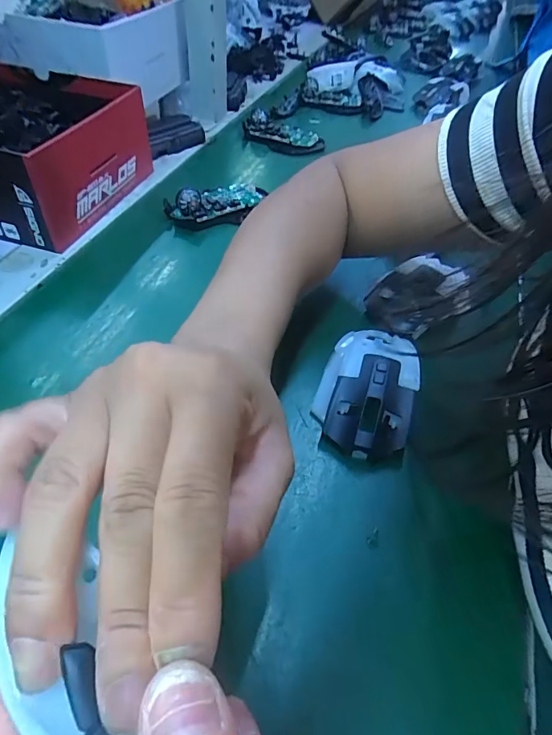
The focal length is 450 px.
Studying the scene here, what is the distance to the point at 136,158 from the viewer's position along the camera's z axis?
49.7cm

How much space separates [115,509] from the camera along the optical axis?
0.11 meters

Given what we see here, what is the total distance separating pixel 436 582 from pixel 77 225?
1.375ft

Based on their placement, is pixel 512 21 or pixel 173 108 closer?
pixel 173 108

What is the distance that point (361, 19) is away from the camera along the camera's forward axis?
1.00 meters

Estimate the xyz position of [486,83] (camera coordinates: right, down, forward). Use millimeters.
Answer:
(386, -520, 833)

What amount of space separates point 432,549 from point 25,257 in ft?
1.36

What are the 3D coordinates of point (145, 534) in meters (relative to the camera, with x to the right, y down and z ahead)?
(-0.033, 0.042, 0.113)

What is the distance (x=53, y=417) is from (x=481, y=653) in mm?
243

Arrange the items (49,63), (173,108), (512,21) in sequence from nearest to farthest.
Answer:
(49,63)
(173,108)
(512,21)

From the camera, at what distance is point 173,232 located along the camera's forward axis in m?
0.45

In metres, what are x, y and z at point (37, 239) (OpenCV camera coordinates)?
(-0.219, -0.117, 0.416)

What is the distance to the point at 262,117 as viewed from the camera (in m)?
0.60

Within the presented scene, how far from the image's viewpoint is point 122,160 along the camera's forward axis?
1.548ft

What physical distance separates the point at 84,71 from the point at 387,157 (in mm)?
452

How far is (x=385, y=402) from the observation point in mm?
290

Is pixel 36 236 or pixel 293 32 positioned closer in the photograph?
pixel 36 236

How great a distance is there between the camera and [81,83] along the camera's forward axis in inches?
19.31

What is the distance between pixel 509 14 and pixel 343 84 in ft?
2.30

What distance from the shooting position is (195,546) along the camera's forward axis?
0.10m

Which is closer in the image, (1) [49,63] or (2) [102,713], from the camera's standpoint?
(2) [102,713]

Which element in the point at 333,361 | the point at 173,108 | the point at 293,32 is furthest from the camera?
the point at 293,32
